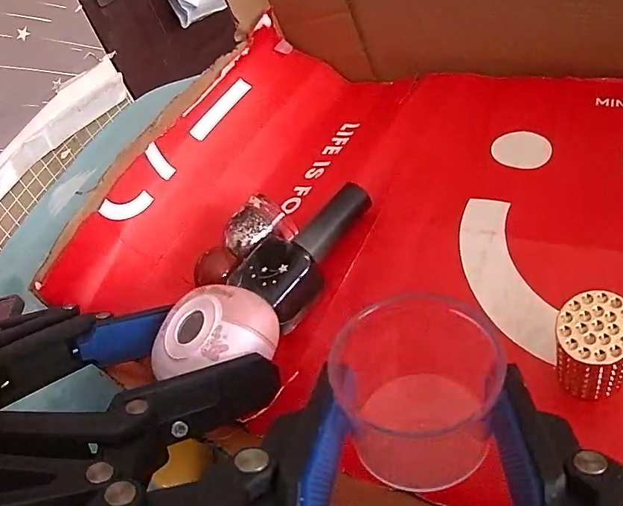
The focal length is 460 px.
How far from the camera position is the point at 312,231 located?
0.206 m

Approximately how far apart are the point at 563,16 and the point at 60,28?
917mm

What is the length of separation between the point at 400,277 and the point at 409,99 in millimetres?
148

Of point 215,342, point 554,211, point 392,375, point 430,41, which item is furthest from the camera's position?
point 430,41

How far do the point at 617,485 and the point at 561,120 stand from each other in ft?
0.707

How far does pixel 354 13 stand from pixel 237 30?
0.285 feet

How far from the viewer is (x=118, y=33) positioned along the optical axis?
0.917 meters

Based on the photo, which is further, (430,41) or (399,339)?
(430,41)

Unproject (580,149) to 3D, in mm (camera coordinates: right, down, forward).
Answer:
(135, -55, 199)

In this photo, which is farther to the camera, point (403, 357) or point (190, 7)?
point (190, 7)

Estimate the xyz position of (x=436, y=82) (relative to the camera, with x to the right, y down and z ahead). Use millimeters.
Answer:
(81, -116, 286)

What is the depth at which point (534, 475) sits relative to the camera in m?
0.069

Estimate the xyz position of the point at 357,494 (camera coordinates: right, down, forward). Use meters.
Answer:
(0.010, 0.066, 0.112)

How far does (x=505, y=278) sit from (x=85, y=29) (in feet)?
3.189

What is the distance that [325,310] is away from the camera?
0.196m

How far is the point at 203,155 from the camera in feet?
0.962

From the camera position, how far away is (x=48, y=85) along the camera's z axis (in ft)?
2.501

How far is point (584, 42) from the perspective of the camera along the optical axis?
214 millimetres

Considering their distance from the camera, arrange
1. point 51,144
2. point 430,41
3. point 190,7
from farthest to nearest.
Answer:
point 190,7 > point 51,144 > point 430,41

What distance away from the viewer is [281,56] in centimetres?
33.3

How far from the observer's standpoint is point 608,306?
11.2 centimetres

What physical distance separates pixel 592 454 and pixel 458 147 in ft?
0.634

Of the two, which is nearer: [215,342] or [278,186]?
[215,342]
